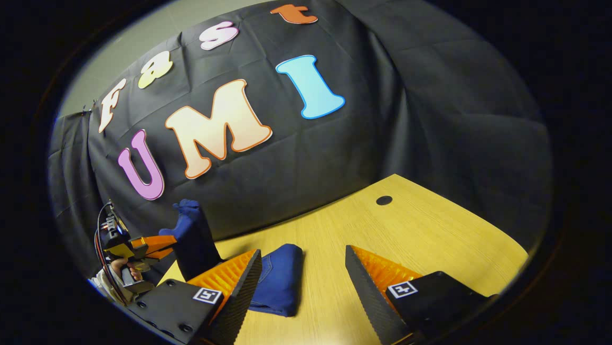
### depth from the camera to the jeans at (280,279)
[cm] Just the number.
30.8

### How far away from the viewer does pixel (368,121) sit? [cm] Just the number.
60.1

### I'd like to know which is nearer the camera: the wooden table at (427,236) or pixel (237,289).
pixel (237,289)

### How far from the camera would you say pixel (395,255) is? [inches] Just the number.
12.1

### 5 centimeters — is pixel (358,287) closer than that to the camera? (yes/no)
No.

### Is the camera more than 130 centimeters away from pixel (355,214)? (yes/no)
No.

